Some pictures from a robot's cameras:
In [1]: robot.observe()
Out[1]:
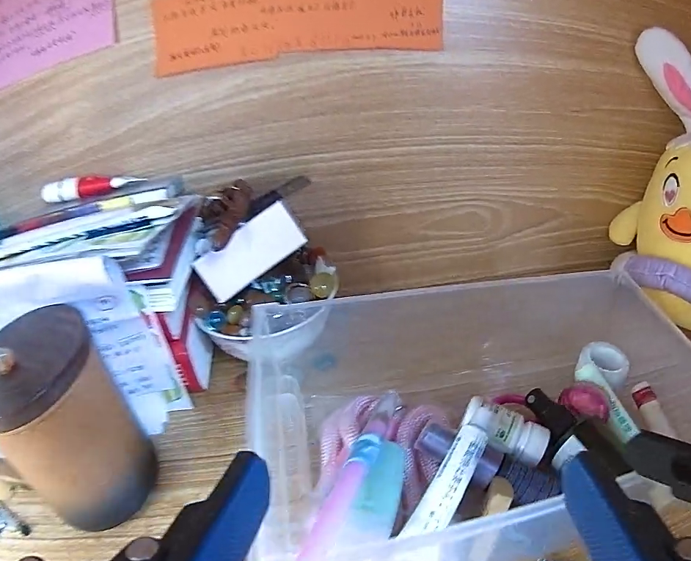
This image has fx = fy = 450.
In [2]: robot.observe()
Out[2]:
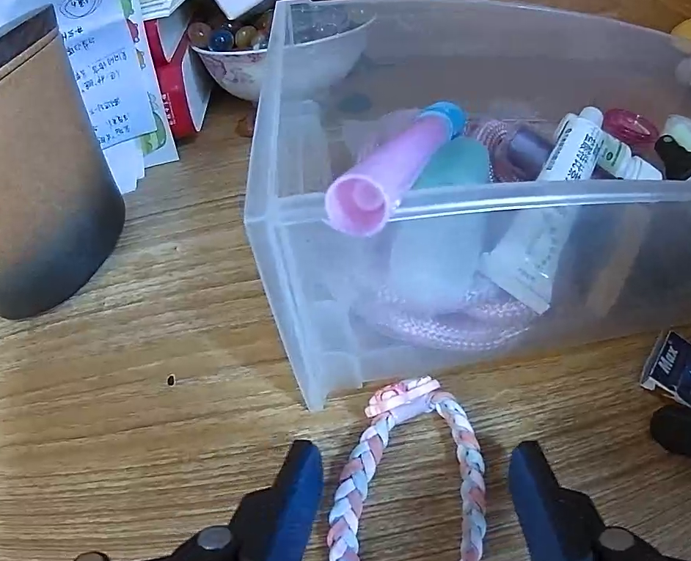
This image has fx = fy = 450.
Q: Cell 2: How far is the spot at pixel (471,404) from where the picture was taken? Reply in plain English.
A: Around 13.1 centimeters.
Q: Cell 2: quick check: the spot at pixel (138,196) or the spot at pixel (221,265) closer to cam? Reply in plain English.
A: It's the spot at pixel (221,265).
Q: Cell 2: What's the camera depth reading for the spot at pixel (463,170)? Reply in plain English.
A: It's 13.5 centimeters away.
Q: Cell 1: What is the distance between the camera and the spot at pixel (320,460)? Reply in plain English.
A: The camera is 25.8 centimeters from the spot at pixel (320,460).
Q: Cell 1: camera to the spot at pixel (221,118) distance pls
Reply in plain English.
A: I'd estimate 31.3 centimeters.
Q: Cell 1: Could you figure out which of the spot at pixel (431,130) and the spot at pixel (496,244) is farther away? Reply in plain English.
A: It's the spot at pixel (496,244).
